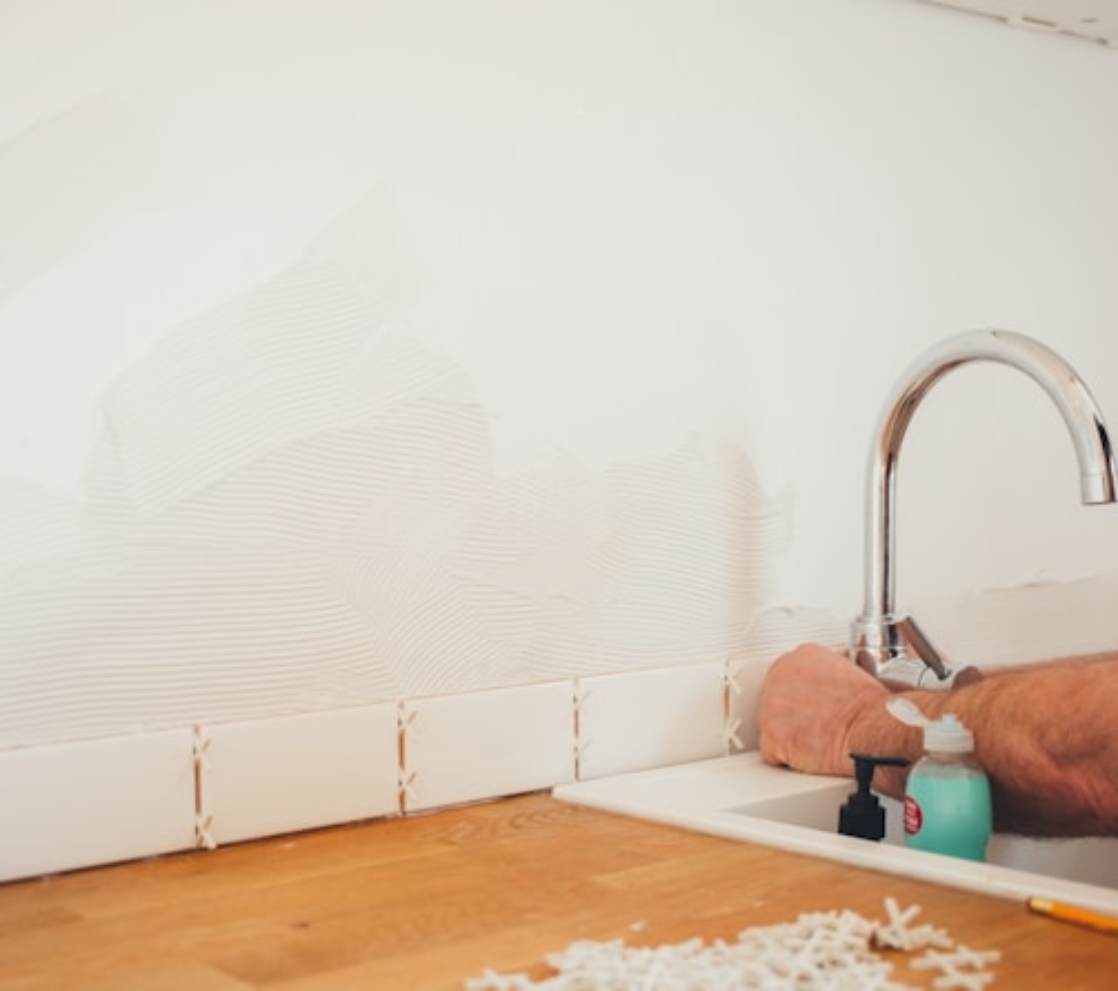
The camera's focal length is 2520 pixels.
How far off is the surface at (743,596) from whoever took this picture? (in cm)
It's about 237 cm away.
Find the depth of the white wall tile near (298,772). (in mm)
It's about 2021 mm away.
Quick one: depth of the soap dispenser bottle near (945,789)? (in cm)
Roughly 202 cm from the viewpoint.
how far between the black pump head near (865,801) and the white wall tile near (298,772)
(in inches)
Approximately 18 in.
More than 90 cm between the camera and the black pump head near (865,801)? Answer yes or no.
yes
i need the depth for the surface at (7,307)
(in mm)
Somewhere near 1885 mm.
